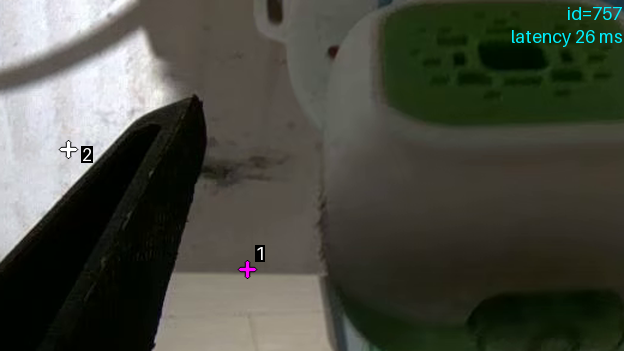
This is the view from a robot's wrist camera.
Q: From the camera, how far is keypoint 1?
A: 0.234 meters.
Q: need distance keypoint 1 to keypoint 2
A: 0.060 meters.
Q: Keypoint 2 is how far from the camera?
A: 0.212 meters.
